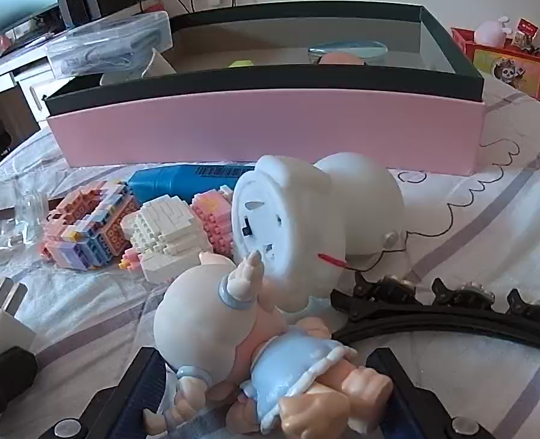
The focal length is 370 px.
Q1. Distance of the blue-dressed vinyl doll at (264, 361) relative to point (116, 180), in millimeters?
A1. 132 millimeters

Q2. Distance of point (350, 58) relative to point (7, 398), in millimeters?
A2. 250 millimeters

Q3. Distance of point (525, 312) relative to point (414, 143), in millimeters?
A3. 107 millimeters

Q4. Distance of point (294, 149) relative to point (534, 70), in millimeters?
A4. 1189 millimeters

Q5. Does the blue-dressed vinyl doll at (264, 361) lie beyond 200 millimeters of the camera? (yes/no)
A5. no

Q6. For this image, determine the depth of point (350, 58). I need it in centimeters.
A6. 21.5 centimeters

